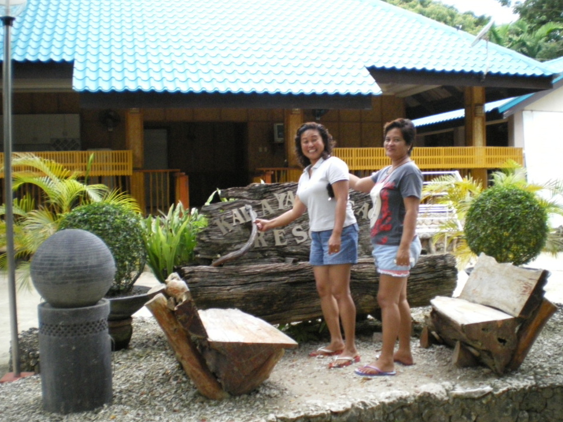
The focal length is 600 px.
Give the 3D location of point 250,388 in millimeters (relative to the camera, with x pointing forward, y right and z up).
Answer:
(3766, -193, -1100)

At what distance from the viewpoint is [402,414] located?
370 centimetres

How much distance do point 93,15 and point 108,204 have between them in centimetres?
843

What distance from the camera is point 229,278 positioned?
183 inches

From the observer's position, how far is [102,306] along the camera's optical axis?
3.67m

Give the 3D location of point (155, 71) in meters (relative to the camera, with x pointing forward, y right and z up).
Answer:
(10.27, -2.13, 2.37)

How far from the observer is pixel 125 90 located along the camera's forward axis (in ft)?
31.5

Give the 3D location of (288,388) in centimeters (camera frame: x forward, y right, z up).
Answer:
(393, 4, -115)

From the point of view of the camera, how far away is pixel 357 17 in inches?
550

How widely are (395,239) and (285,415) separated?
1327 mm

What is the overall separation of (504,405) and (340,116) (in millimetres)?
11334

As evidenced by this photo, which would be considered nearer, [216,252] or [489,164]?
[216,252]

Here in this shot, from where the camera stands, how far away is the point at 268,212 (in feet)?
17.0

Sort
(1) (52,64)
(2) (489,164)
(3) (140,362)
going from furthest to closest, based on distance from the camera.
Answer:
(2) (489,164) > (1) (52,64) > (3) (140,362)

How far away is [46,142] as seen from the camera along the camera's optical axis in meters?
13.0

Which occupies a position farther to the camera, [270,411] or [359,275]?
[359,275]

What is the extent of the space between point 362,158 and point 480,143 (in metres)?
2.83

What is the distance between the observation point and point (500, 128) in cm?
1580

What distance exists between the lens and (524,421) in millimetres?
3966

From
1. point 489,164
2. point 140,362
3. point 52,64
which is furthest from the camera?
point 489,164

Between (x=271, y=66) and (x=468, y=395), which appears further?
(x=271, y=66)

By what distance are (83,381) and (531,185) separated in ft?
17.7

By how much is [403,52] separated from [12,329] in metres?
9.59
